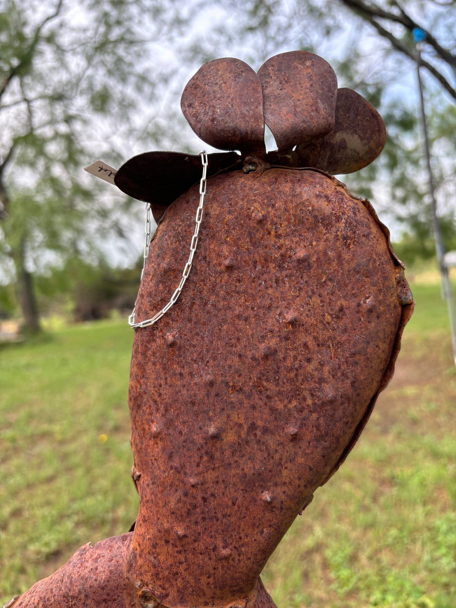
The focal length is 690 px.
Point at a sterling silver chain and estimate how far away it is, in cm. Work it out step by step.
Location: (190, 257)
Edge pixels: (146, 326), (206, 153)
Span in pixels = sqrt((206 - 146)**2 + (326 - 153)**2) = 183 px
Physical span ~ 12.9 cm
Distance from the camera = focal length * physical span / span in pixels = 690 * 12.9 / 183 = 48.6 cm
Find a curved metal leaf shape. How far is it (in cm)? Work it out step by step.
Location: (168, 175)
Edge pixels: (118, 187), (239, 158)
Span in pixels = sqrt((239 - 118)**2 + (187 - 158)**2) = 124 px
Physical span ~ 9.1 cm
Distance from the camera = focal length * physical span / span in pixels = 690 * 9.1 / 124 = 50.6 cm
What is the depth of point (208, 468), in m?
0.472
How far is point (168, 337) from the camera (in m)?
0.486
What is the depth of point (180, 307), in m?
0.486
